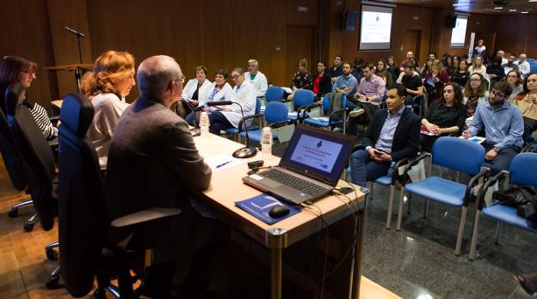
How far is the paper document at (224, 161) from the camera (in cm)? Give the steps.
Edge pixels: (210, 168), (243, 159)
Actual size: about 19.1 cm
Apparent size = sqrt((243 - 210)^2 + (168 - 159)^2) = 34 px
Focal length: about 380 px
Depth = focal length * actual size / apparent size = 380 * 19.1 / 34 = 213.5 cm
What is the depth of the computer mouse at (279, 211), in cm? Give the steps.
Edge pixels: (268, 213), (290, 209)
Actual size: about 8.6 cm
Apparent size = sqrt((290 - 268)^2 + (213 - 209)^2) = 22 px
Depth = focal length * actual size / apparent size = 380 * 8.6 / 22 = 148.5 cm
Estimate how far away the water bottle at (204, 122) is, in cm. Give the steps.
Edge pixels: (203, 111), (205, 135)
Actual size: about 18.4 cm
Apparent size = sqrt((205 - 203)^2 + (135 - 111)^2) = 24 px
Depth = focal length * actual size / apparent size = 380 * 18.4 / 24 = 291.3 cm
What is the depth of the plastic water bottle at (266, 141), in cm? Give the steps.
Edge pixels: (265, 126), (265, 160)
Actual size: about 20.2 cm
Apparent size = 160 - 126 = 34 px
Depth = focal length * actual size / apparent size = 380 * 20.2 / 34 = 225.8 cm
